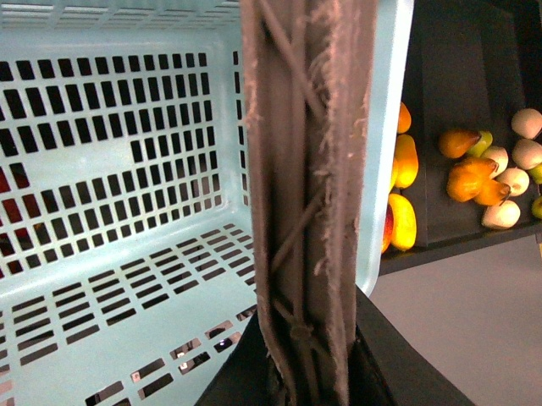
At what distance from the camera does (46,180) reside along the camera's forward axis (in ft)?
0.919

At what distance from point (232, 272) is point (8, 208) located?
0.639 feet

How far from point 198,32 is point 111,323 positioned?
263 mm

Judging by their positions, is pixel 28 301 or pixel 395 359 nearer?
pixel 395 359

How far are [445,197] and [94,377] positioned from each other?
2.751ft

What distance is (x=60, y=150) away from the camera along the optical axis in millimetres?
280

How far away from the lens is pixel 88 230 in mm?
309

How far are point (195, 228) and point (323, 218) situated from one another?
32.1 cm

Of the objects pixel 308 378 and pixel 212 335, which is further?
pixel 212 335

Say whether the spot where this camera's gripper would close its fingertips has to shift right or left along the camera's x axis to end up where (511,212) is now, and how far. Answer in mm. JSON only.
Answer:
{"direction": "right", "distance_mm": 653}

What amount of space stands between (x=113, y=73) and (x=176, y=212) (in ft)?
0.475

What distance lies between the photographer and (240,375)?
0.063 metres

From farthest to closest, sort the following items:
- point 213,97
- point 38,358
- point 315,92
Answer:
point 213,97 → point 38,358 → point 315,92

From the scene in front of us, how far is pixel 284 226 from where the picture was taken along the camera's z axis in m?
0.068

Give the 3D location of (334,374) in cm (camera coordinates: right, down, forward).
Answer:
(1.2, 3.3, 6.6)

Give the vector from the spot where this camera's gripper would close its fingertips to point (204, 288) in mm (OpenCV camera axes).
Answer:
(-69, 53, 195)

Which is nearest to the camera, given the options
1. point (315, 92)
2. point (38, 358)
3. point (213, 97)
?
point (315, 92)

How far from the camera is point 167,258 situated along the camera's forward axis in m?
0.333

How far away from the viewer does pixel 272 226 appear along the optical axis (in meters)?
0.070

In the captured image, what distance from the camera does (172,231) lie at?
36.1 cm

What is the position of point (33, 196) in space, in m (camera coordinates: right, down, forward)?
(-0.203, -0.009, 0.285)

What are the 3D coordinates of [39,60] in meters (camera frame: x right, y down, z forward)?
(-0.182, -0.115, 0.262)

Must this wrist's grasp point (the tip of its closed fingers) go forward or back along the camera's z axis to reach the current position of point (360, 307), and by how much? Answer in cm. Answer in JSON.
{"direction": "back", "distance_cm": 2.4}

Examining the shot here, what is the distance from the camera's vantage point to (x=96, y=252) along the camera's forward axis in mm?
323

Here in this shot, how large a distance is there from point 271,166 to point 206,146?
29.4 cm

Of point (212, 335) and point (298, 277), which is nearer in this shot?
point (298, 277)

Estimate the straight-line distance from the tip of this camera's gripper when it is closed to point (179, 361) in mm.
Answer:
181
